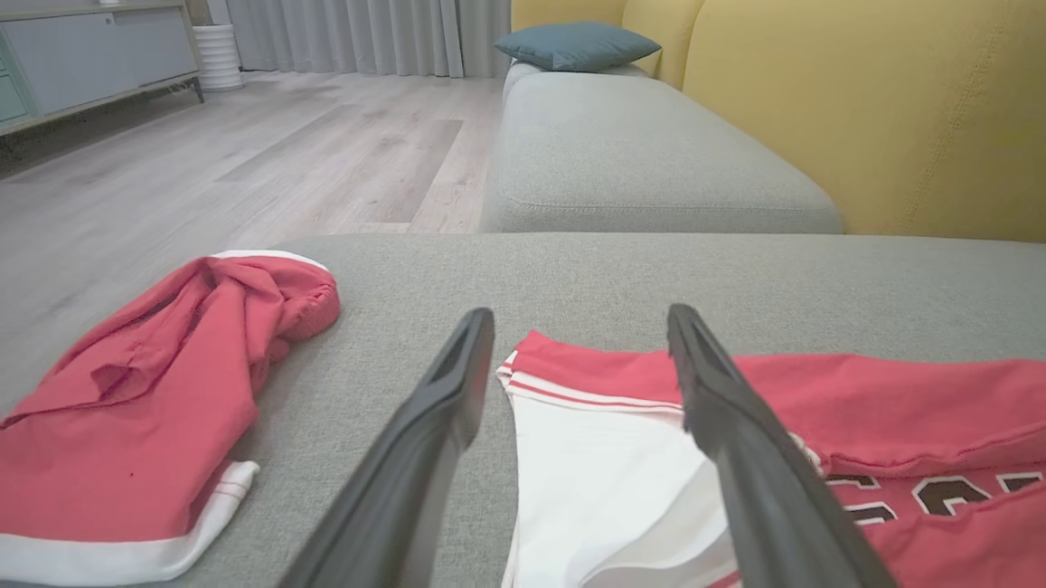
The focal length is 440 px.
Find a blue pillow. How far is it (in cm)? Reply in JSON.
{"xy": [568, 46], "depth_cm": 156.4}
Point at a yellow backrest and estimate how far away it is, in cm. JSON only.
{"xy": [934, 82], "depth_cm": 57.4}
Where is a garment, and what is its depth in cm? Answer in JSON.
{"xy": [122, 485], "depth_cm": 19.5}
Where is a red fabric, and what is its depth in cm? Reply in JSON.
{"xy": [901, 423], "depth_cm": 24.0}
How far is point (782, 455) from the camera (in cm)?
6.5
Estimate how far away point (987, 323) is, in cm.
34.1
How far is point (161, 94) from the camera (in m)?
2.438
